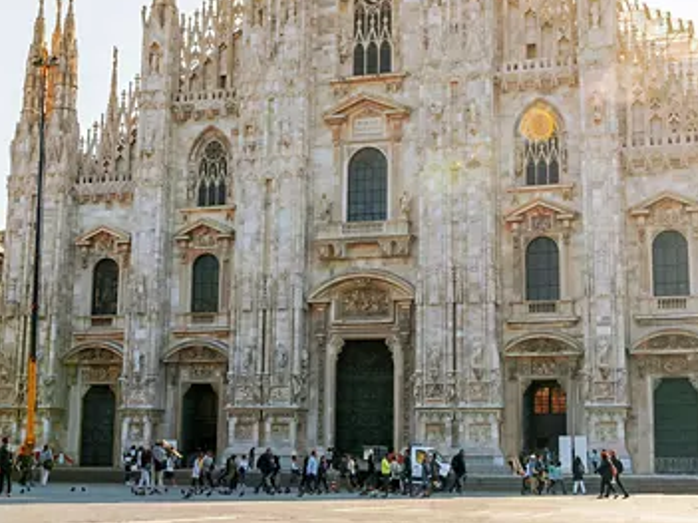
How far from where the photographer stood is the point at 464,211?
1482 inches

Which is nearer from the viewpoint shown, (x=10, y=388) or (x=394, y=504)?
(x=394, y=504)

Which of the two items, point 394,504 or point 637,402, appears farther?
point 637,402

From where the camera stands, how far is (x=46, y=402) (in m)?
42.0

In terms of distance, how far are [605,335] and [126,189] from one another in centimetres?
1744

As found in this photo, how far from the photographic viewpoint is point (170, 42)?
42.5m

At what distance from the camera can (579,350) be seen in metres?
36.4

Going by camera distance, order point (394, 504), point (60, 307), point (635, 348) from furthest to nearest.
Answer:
point (60, 307) → point (635, 348) → point (394, 504)

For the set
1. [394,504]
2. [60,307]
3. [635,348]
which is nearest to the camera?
[394,504]

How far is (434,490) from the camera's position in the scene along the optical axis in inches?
1228

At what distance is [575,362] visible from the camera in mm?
36734

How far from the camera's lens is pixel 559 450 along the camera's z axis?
118ft

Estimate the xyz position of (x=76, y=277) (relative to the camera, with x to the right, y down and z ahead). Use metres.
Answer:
(-9.51, 0.53, 43.12)

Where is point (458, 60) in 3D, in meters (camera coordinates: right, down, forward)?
(3.50, -6.42, 38.49)

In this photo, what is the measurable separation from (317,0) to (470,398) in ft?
48.0

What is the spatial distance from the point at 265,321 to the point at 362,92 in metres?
8.14

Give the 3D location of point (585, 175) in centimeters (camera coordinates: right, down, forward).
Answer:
(720, -260, 3669)

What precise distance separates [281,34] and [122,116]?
695 cm

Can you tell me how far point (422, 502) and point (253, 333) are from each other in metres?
13.9

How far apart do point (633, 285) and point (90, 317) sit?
61.1ft

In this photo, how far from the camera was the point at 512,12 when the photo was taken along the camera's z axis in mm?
39554

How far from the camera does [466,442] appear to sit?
36.5 meters

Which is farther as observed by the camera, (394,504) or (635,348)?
(635,348)
